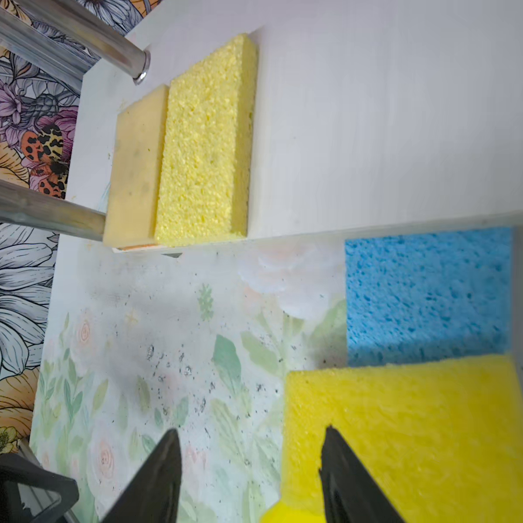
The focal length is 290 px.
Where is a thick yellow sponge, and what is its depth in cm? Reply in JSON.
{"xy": [204, 177], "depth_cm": 19.1}
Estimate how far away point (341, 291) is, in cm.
20.8
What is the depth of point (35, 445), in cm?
53.6
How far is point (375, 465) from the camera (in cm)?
13.8
